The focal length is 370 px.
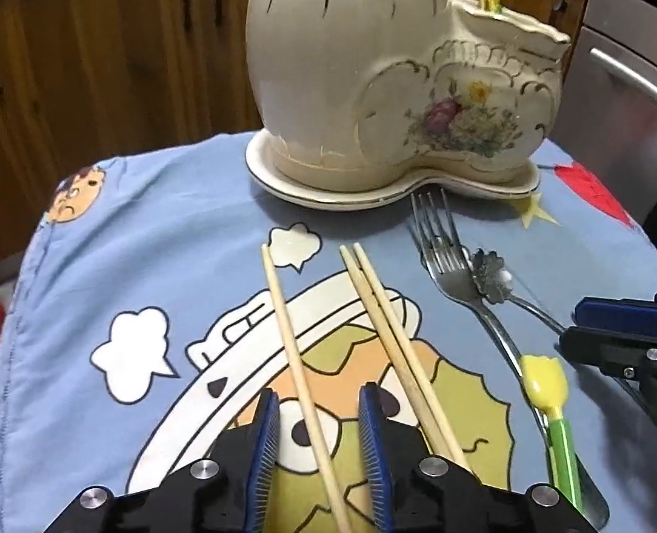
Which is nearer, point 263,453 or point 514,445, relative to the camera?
point 263,453

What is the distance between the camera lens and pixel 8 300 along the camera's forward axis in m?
0.71

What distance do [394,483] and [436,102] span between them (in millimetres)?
150

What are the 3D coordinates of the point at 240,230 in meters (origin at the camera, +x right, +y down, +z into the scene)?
(-0.045, -0.019, 0.189)

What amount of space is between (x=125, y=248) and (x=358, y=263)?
11.9 cm

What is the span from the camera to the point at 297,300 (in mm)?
162

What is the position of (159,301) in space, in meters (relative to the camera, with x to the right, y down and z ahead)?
(-0.076, 0.015, 0.156)

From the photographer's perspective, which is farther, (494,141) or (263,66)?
(494,141)

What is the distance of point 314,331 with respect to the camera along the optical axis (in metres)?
0.15

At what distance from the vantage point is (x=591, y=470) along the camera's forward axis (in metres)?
0.11

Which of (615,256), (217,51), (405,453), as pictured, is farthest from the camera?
(217,51)

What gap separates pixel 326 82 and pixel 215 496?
0.14m

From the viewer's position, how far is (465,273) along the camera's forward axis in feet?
0.59

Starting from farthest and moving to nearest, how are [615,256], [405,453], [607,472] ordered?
1. [615,256]
2. [607,472]
3. [405,453]

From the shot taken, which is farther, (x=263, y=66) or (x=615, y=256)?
(x=615, y=256)

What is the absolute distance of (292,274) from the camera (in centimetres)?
17.2

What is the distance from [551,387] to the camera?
0.13 m

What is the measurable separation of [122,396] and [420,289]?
0.14 metres

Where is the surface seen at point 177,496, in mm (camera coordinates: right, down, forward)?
(-32, 47, 63)

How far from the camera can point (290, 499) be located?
105 mm

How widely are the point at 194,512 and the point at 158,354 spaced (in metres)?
0.09

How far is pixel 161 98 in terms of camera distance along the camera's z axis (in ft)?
2.17

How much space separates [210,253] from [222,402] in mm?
77
